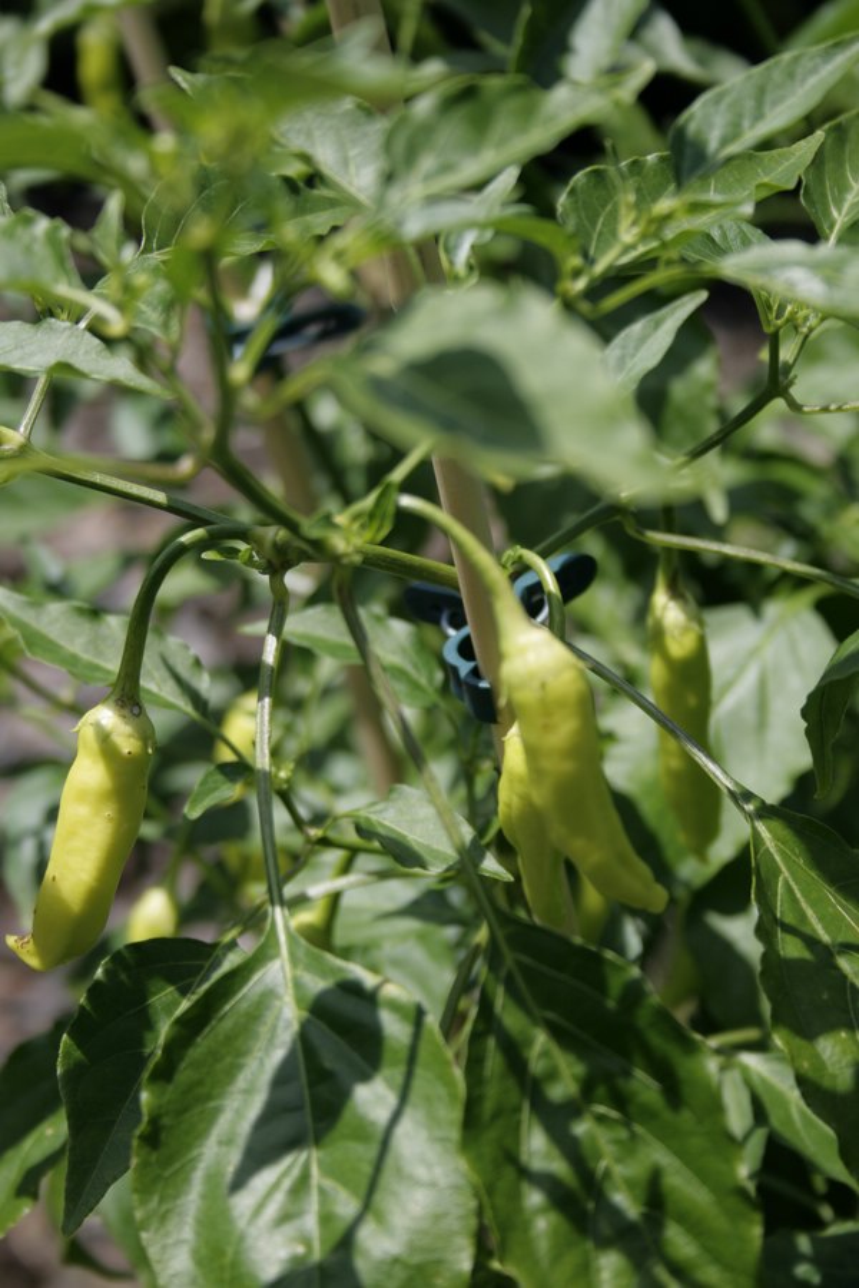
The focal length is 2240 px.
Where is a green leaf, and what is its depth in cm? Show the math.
Pixel: (496, 385)
Endpoints: (355, 345), (644, 431)
Size in pixels = √((644 - 355)² + (431 - 345)²) = 302 px
True size ≈ 4.1 cm
Distance = focal length × true size / size in pixels = 2240 × 4.1 / 302 = 30.4 cm
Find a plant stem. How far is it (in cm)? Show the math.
Pixel: (265, 767)
Endpoints: (271, 578), (288, 993)
Size in pixels = √((288 - 271)² + (993 - 578)²) = 415 px
True size ≈ 7.7 cm
Distance = focal length × true size / size in pixels = 2240 × 7.7 / 415 = 41.6 cm
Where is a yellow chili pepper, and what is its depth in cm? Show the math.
Pixel: (569, 759)
Endpoints: (506, 604), (632, 905)
Size in pixels = √((632 - 506)² + (905 - 604)²) = 326 px
True size ≈ 5.4 cm
Distance = focal length × true size / size in pixels = 2240 × 5.4 / 326 = 37.1 cm
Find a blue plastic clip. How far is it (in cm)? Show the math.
Pixel: (461, 634)
Endpoints: (443, 657), (591, 555)
Size in pixels = √((591 - 443)² + (657 - 555)²) = 180 px
True size ≈ 3.6 cm
Distance = focal length × true size / size in pixels = 2240 × 3.6 / 180 = 44.8 cm
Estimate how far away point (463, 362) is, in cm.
30.4
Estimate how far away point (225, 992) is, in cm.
40.4
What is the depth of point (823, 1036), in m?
0.409
